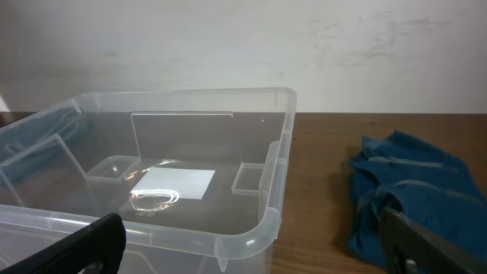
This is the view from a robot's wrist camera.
Is the container near (168, 158) on the left or right of the gripper as seen in the photo?
A: right
B: left
Answer: B
What's the distance to the container near (168, 158) from the camera position?
A: 22.0 cm
B: 101.3 cm
C: 47.2 cm
Answer: C
